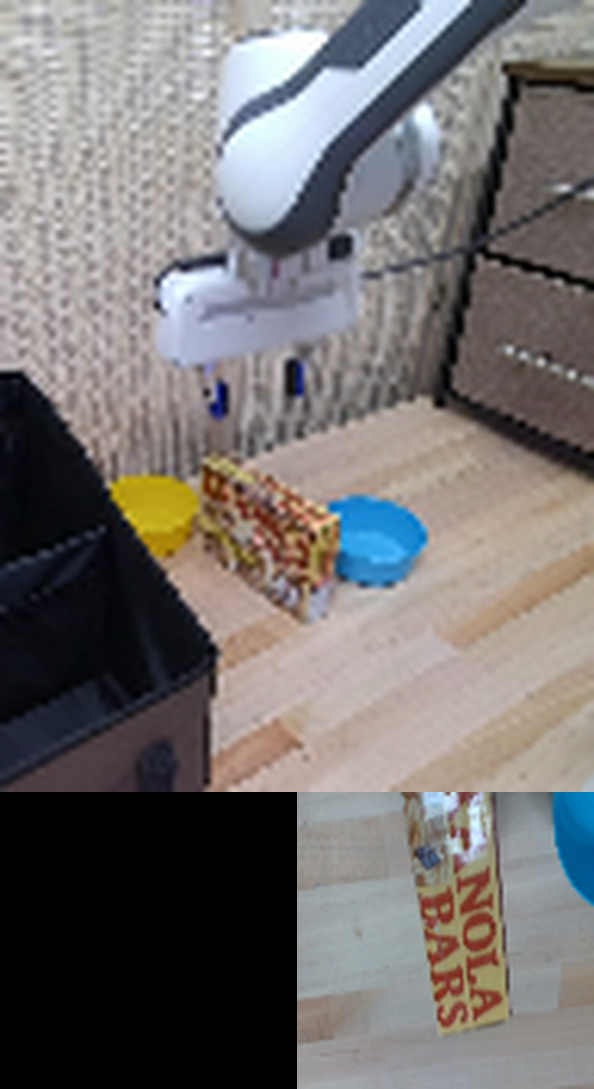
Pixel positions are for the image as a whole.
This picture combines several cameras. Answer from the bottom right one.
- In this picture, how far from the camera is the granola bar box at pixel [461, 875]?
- It's roughly 165 millimetres from the lens.
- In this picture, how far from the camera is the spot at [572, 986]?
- It's roughly 352 millimetres from the lens.
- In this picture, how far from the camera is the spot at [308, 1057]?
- It's roughly 365 millimetres from the lens.
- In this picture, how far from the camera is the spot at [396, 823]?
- It's roughly 284 millimetres from the lens.
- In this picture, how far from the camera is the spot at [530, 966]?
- It's roughly 341 millimetres from the lens.
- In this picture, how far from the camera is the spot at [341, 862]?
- It's roughly 293 millimetres from the lens.
